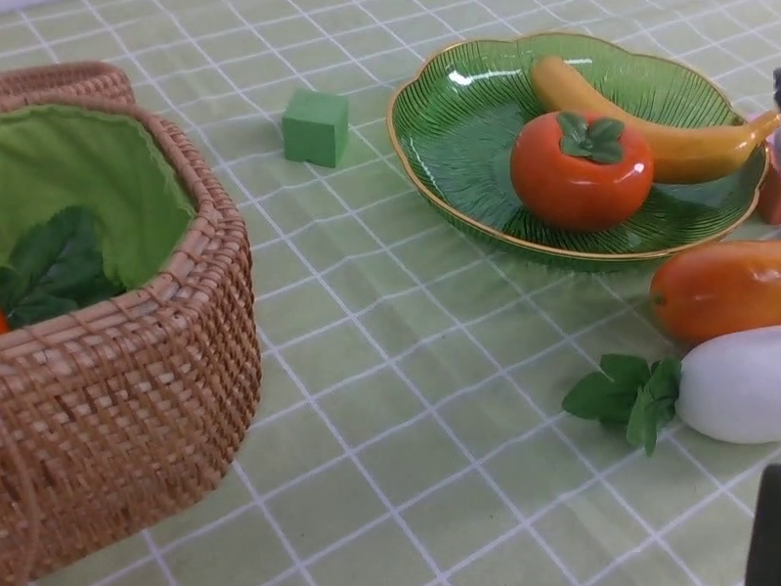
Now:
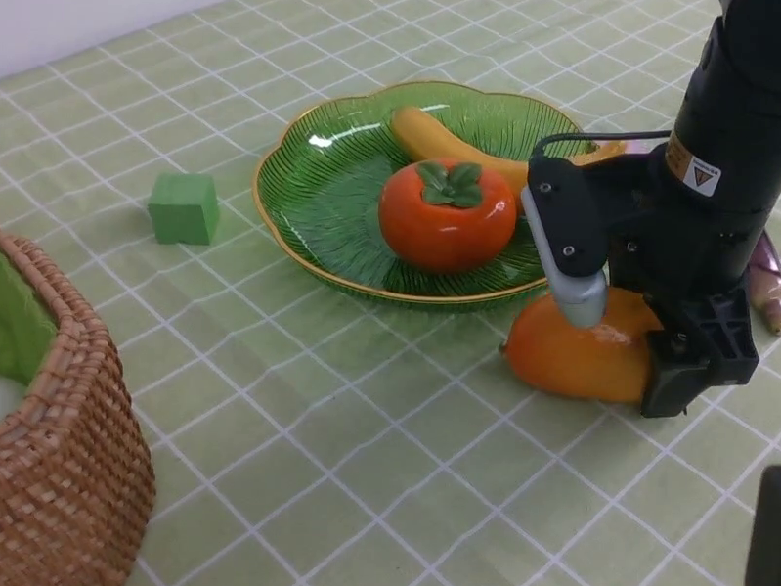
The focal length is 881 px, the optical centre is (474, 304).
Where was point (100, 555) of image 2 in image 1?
[201, 449]
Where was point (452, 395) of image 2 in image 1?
[563, 353]
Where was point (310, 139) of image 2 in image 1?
[450, 74]
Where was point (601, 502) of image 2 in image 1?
[711, 487]
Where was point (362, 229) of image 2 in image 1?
[487, 174]
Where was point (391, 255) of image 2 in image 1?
[515, 204]
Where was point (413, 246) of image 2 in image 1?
[543, 195]
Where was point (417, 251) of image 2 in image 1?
[546, 202]
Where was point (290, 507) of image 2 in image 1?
[389, 437]
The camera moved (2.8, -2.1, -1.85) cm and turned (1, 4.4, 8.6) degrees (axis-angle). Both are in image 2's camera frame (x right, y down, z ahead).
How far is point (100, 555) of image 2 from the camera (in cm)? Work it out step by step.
Match in image 1: (201, 449)
Lens distortion: small
With the camera's turn undone = (201, 449) rotated by (-1, -4.4, -8.6) degrees = (151, 514)
Disparity in x = 151 − 100 = 51 px
Pixels from centre = 151 − 474 = -323 px
Depth = (focal length × move right − pixels from centre × move ahead) ÷ disparity = (881 × 2.8 − (-323) × (-1.85)) ÷ 51 = (2466.8 − 597.55) ÷ 51 = 1869.25 ÷ 51 = 36.7 cm
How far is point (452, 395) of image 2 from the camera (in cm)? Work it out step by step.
Match in image 1: (563, 353)
Lens distortion: small
With the camera's turn undone = (563, 353) rotated by (-1, -4.4, -8.6) degrees = (503, 359)
Disparity in x = 503 − 452 = 51 px
Pixels from centre = 503 − 474 = 29 px
Depth = (focal length × move right − pixels from centre × move ahead) ÷ disparity = (881 × 2.8 − 29 × (-1.85)) ÷ 51 = (2466.8 − (-53.65)) ÷ 51 = 2520.45 ÷ 51 = 49.4 cm
